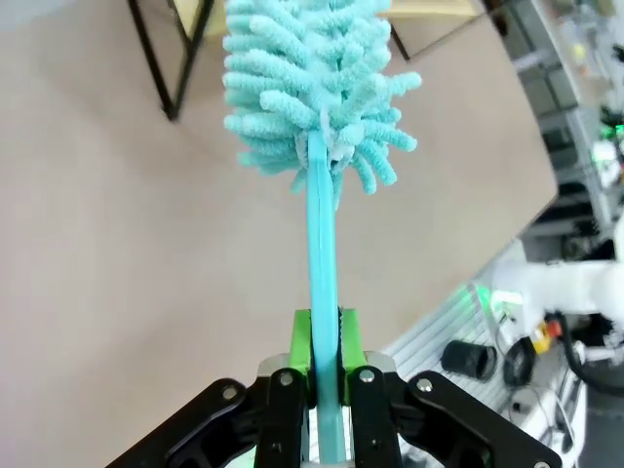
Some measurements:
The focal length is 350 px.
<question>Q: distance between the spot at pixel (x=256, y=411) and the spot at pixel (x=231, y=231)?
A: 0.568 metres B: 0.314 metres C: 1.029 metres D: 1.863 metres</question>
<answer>B</answer>
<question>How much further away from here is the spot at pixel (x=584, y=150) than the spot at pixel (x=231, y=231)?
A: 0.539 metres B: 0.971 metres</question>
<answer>B</answer>
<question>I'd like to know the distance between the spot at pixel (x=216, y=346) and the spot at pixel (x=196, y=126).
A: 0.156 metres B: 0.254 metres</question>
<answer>B</answer>
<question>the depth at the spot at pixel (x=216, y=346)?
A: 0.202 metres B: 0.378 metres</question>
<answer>B</answer>
